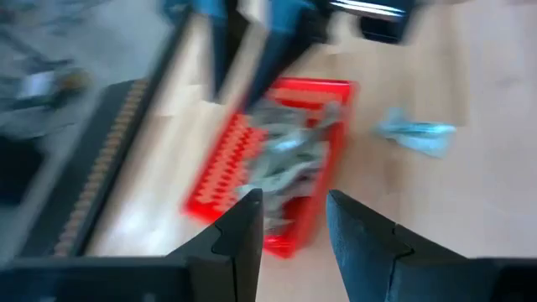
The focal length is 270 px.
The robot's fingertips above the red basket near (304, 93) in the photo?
No.

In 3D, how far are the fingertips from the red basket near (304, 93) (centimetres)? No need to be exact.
Roughly 17 cm.

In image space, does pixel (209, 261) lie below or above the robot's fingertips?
Below.

